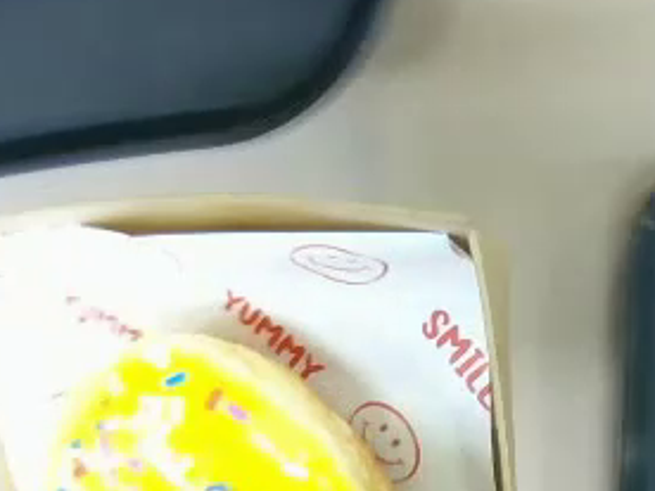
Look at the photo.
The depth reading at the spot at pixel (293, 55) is 39.0 centimeters.
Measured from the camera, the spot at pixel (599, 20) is 35.7 centimeters away.
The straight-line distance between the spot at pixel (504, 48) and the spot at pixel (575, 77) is 3.4 centimeters.
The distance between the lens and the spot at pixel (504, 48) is 37.2 centimeters.
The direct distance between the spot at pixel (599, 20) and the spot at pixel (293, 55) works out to 13.7 centimeters.
